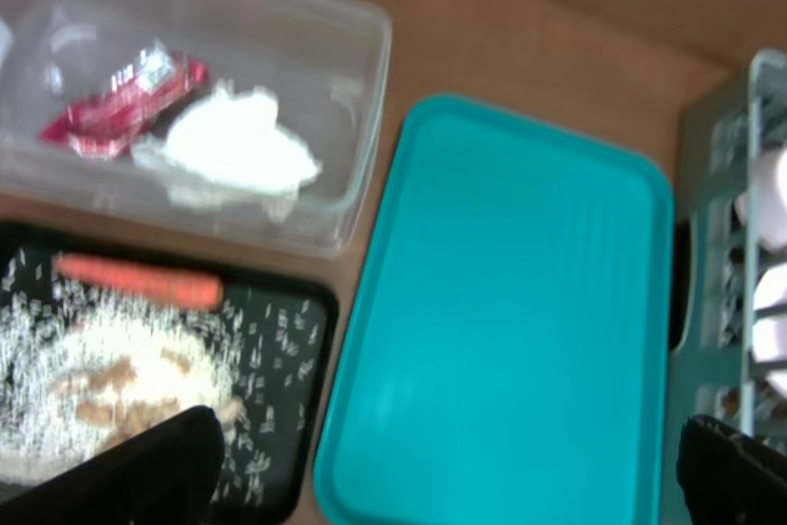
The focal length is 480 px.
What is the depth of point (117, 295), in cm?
38.4
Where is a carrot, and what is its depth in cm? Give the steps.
Location: (190, 290)
Edges: (57, 269), (220, 295)
Size in the image = sqrt((220 - 57)^2 + (295 - 269)^2) = 165 px
Physical size: about 13.1 cm
Depth = focal length * physical size / size in the image = 480 * 13.1 / 165 = 38.1 cm
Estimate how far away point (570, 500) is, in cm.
42.3
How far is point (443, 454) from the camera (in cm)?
41.1
